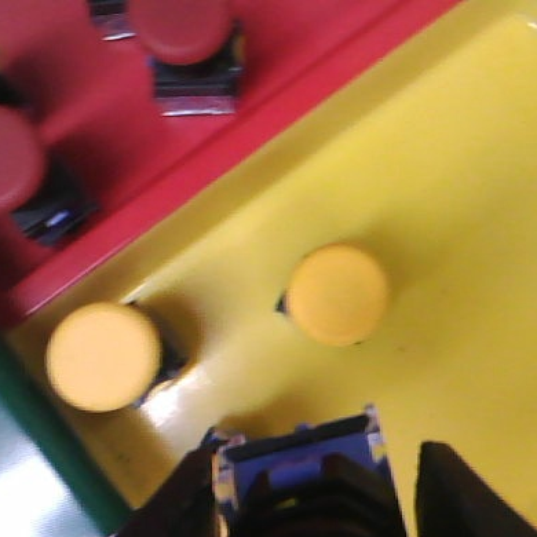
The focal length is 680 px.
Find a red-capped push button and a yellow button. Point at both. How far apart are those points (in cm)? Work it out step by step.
Red-capped push button: pixel (183, 33), depth ≈ 24.9 cm
Yellow button: pixel (103, 350), depth ≈ 24.1 cm
Gap across the image ≈ 11.8 cm
Depth gap = 24.9 − 24.1 = 0.8 cm
Distance = √(gap across the image² + depth gap²) = √(11.8² + 0.8²) = 11.8 cm
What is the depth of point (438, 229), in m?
0.330
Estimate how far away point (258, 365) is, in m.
0.321
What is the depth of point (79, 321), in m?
0.241
